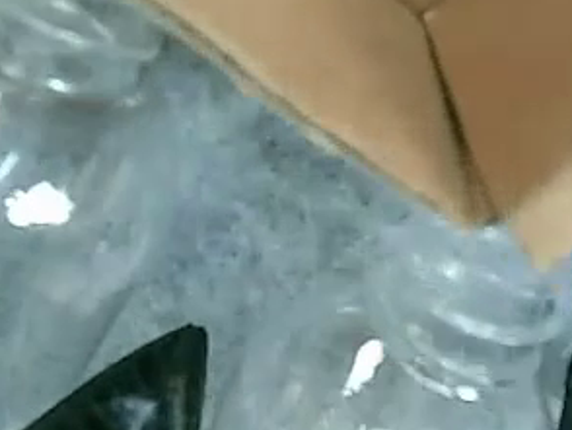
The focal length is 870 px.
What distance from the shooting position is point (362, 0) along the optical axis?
0.089 metres

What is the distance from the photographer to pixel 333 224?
117 millimetres

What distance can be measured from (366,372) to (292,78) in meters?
0.071

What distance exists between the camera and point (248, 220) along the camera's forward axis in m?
0.118

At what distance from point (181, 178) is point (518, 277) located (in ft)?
0.152

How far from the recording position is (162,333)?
12.9 cm

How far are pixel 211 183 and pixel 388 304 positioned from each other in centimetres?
3.0

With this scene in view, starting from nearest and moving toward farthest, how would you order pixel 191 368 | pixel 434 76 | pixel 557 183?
1. pixel 557 183
2. pixel 434 76
3. pixel 191 368

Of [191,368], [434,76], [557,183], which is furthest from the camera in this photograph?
[191,368]

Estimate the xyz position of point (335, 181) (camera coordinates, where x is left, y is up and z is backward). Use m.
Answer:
(-0.006, 0.004, -0.114)

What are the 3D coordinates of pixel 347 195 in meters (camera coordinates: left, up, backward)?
(-0.008, 0.003, -0.114)

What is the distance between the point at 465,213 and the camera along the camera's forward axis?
69 mm

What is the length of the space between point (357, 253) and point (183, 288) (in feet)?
0.084

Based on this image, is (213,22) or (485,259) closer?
(213,22)

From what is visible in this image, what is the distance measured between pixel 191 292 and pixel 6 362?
33 mm

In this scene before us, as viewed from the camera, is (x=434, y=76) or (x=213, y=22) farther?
(x=434, y=76)

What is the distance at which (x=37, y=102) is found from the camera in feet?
0.367

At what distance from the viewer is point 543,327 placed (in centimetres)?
11.9

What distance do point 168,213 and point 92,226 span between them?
11 millimetres

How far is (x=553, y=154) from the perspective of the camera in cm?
6.6

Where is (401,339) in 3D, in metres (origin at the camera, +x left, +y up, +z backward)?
(-0.016, -0.017, -0.124)

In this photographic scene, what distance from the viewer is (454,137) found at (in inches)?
3.07
